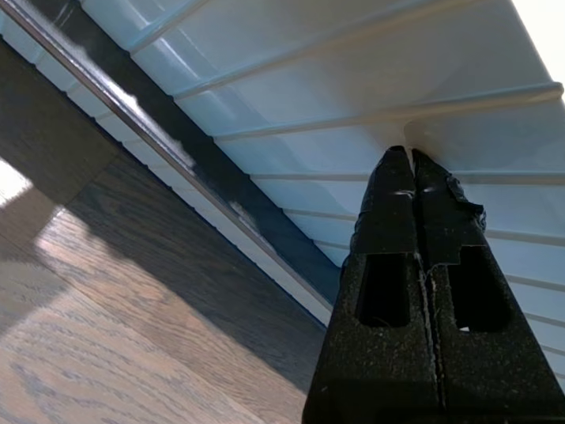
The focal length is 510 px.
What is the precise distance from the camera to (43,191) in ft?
1.39

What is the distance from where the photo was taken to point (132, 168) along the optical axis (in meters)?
0.45

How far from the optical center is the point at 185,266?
479mm

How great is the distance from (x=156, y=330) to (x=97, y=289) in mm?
63

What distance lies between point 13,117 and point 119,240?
0.12 m

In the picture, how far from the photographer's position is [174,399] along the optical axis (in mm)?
483

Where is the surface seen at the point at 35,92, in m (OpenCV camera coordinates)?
(-0.185, -0.091, 0.415)

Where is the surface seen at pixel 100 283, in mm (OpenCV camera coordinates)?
(-146, 58, 447)

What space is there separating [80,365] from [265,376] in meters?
0.17

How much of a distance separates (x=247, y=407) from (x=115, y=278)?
0.616ft

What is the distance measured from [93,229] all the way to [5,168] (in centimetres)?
7.6

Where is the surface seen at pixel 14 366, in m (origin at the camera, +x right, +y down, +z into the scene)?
(-0.199, 0.116, 0.422)

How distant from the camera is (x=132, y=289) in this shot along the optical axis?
458 mm

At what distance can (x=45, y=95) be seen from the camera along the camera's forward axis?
0.42m

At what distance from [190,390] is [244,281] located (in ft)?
0.36

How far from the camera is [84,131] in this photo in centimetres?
43.3

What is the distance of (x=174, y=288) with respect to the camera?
1.557 ft

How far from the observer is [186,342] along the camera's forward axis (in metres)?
0.48
